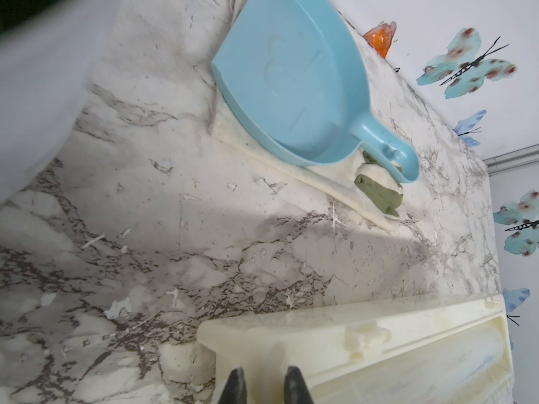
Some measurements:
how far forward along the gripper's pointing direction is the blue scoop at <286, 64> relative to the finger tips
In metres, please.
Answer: Around 0.175m.
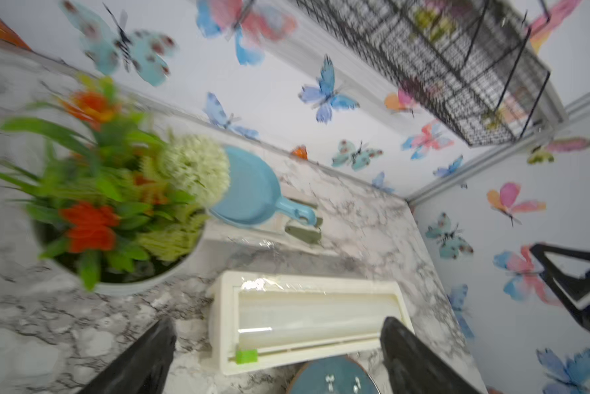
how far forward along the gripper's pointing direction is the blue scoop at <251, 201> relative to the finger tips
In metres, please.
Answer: Around 0.295m.
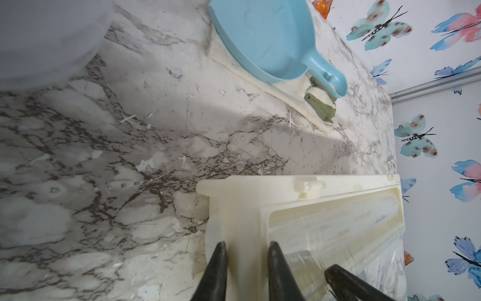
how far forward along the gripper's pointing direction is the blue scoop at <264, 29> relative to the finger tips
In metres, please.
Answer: Around 0.185m.
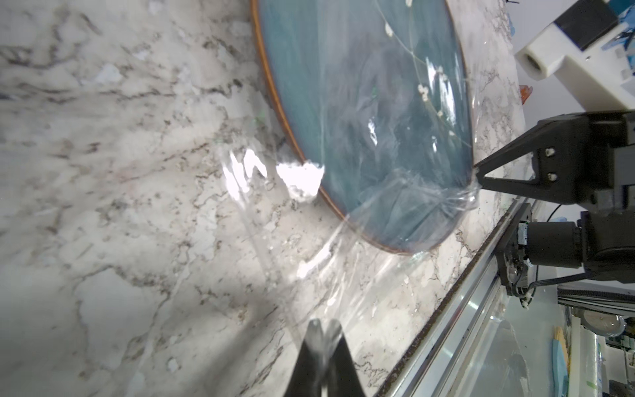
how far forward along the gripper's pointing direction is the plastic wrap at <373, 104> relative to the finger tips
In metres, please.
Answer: Around 0.078m.
